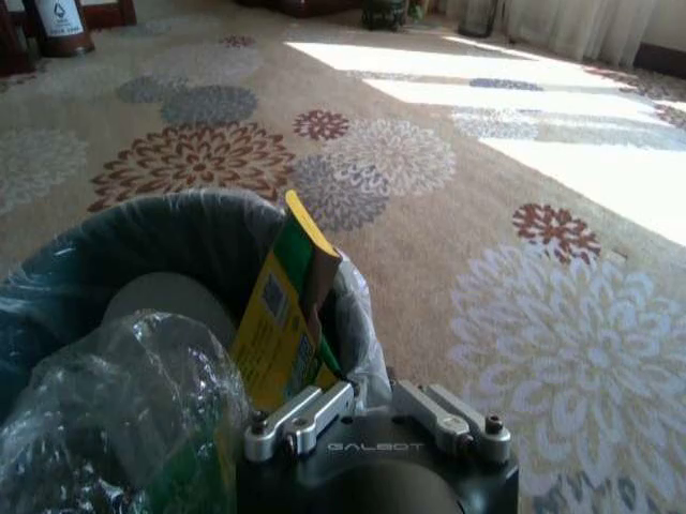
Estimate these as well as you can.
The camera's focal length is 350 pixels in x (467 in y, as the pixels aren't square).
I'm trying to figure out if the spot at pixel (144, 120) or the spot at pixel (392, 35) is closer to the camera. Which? spot at pixel (144, 120)
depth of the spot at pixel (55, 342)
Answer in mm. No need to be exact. 201
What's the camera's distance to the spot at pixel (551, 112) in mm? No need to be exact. 1438
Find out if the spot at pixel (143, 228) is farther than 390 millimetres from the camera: No
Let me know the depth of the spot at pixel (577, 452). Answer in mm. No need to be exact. 541
